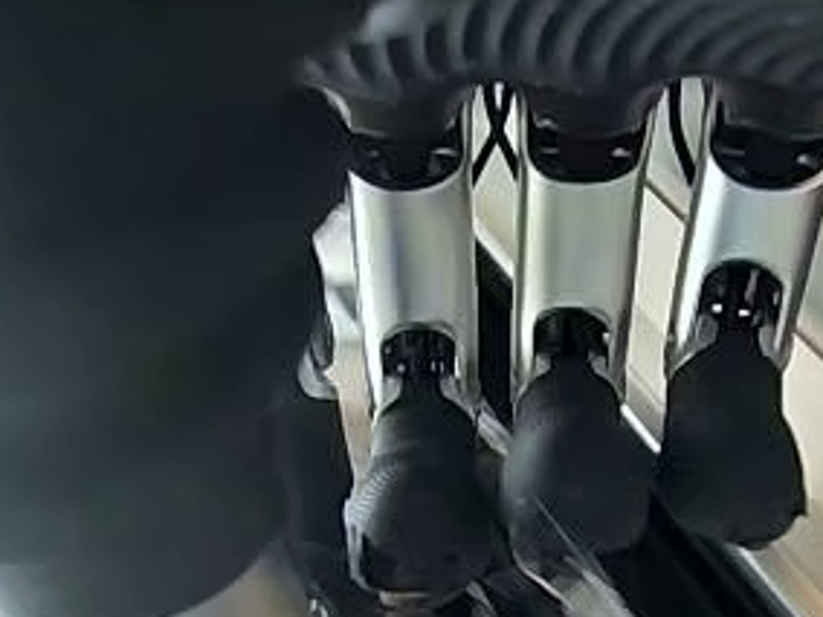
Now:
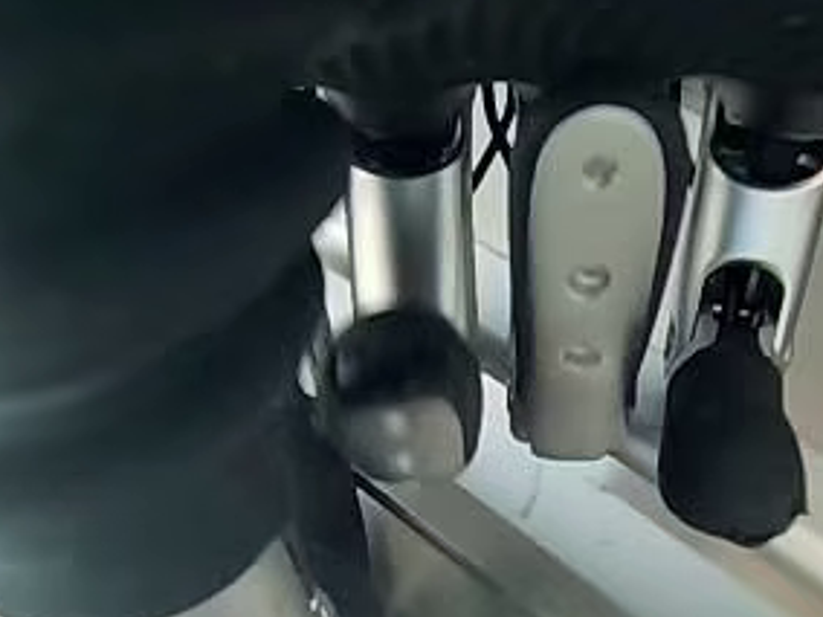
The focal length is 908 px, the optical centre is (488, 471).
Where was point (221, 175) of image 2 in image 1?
on the gripper
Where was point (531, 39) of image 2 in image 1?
on the gripper
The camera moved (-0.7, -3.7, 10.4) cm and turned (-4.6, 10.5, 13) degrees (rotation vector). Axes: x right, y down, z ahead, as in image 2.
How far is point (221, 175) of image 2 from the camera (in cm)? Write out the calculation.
Same point in image 1: it moves with the camera, so can't triangulate
Depth ≈ 5.8 cm
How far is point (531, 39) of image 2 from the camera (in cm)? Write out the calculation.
Same point in image 1: it moves with the camera, so can't triangulate
Depth ≈ 7.5 cm
